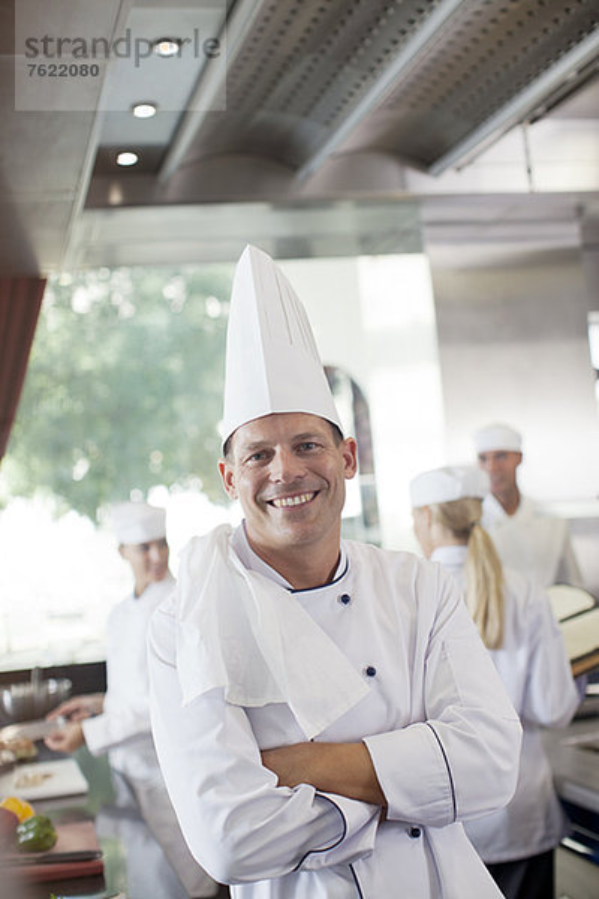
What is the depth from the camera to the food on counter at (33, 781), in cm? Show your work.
Opposite edges: (16, 782), (52, 777)
Real size parallel to the image plane ≈ 7.2 cm
Apparent size = √((52 - 16)² + (782 - 777)²) = 36 px
Focal length ≈ 1000 px
Depth = focal length × real size / apparent size = 1000 × 7.2 / 36 = 200.0 cm
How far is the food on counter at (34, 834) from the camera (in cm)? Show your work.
Opposite edges: (17, 833), (56, 833)
Real size parallel to the image plane ≈ 5.6 cm
Apparent size = 56 - 17 = 39 px
Depth = focal length × real size / apparent size = 1000 × 5.6 / 39 = 143.6 cm
